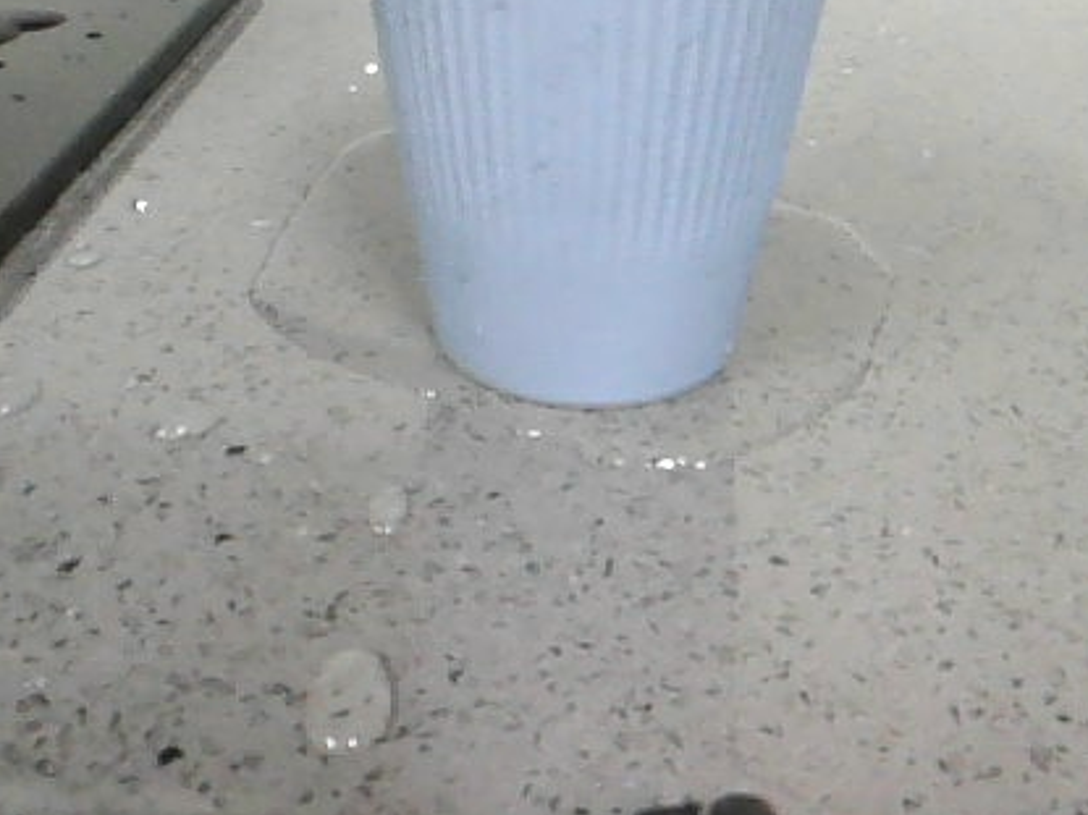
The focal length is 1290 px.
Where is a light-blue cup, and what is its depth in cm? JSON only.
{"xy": [596, 98], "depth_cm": 18.3}
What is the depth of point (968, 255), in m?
0.303
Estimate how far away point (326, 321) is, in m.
0.245
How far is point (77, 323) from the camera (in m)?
0.235
